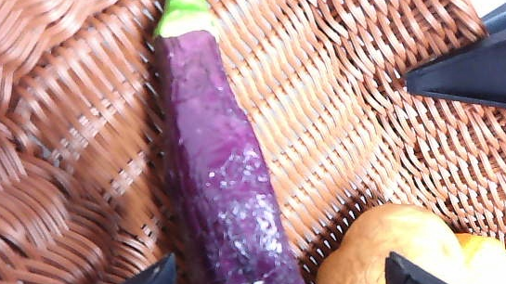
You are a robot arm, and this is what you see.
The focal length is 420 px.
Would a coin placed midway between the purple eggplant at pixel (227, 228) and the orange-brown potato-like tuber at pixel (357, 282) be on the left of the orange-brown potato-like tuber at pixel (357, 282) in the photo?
yes
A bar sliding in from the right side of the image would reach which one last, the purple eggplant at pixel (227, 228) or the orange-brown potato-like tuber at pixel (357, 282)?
the purple eggplant
